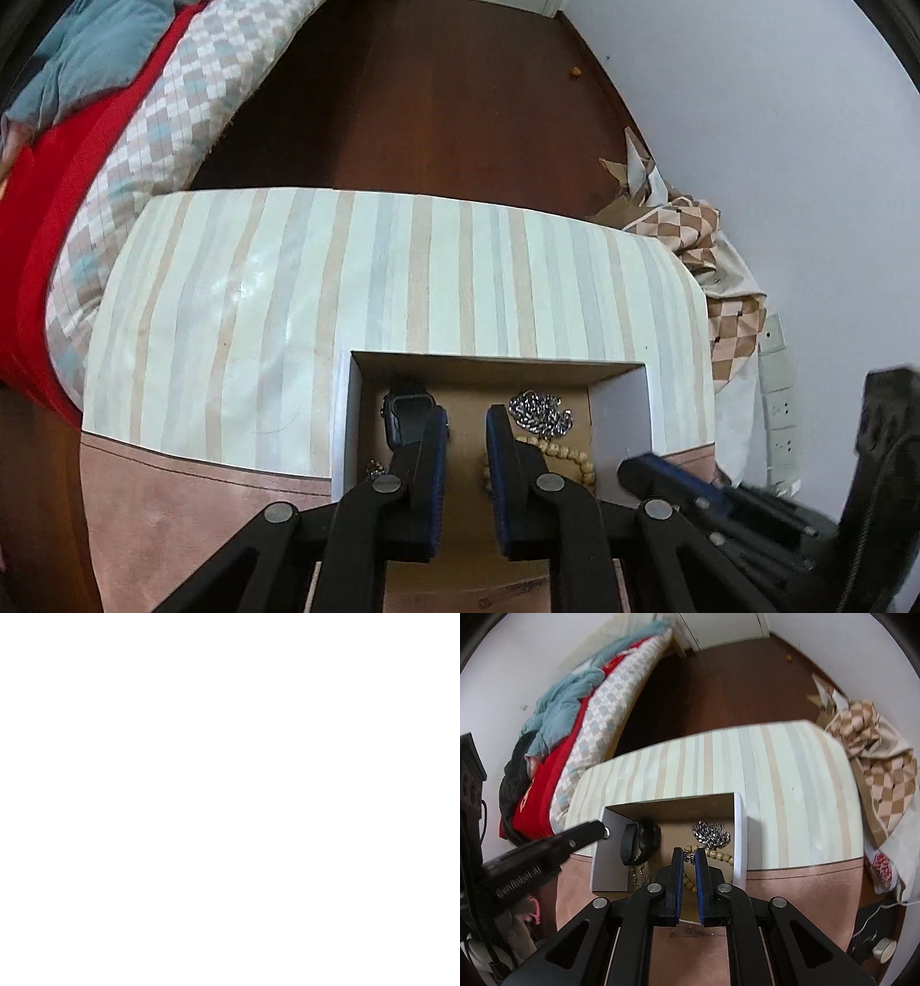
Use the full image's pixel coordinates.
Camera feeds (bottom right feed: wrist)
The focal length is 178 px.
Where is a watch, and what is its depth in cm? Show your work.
Location: (649, 839)
Endpoints: (640, 819), (640, 864)
Size in pixels = 864 - 819 = 45 px
Physical size ≈ 5.8 cm
Depth = focal length · physical size / size in pixels = 178 · 5.8 / 45 = 22.9 cm
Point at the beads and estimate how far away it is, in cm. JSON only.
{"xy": [719, 855], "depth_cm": 20.0}
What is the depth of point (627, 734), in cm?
117.9
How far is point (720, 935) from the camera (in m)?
0.169
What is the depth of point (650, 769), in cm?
30.4
